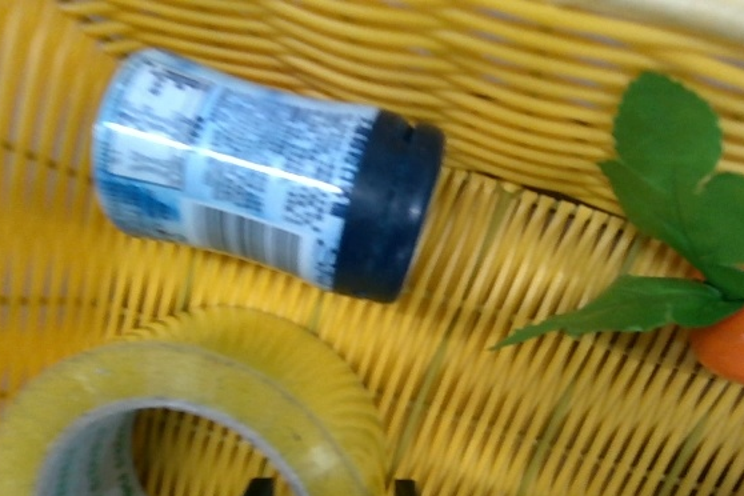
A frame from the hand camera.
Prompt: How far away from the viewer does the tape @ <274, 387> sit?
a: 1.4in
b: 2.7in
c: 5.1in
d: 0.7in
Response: c

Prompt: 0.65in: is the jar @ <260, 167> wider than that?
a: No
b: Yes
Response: b

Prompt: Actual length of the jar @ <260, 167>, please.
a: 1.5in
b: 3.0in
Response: b

